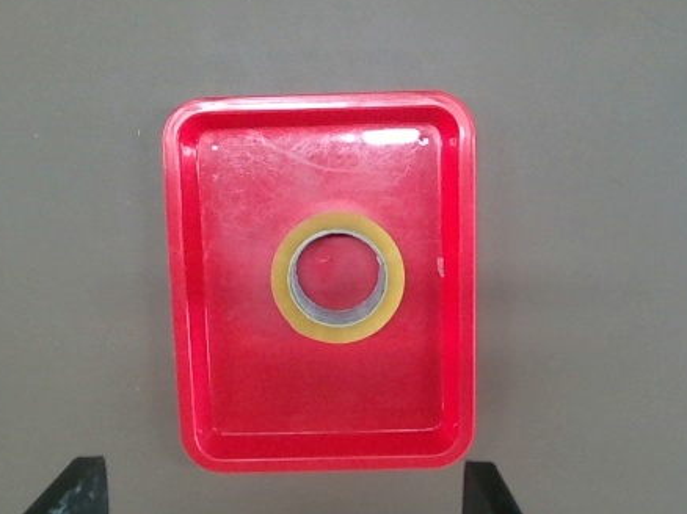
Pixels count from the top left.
the tape at pixel <322, 323> camera range: 20 inches.
